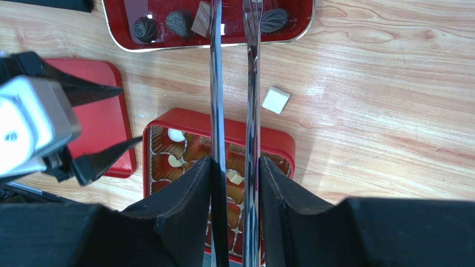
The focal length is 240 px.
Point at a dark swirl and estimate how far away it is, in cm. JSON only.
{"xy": [146, 30], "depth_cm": 28.1}
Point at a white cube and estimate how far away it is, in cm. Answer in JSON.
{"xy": [276, 98], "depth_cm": 27.9}
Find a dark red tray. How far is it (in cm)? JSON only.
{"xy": [167, 42], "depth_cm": 29.5}
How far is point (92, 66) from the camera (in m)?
0.334
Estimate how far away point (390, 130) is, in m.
0.275
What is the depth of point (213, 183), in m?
0.122
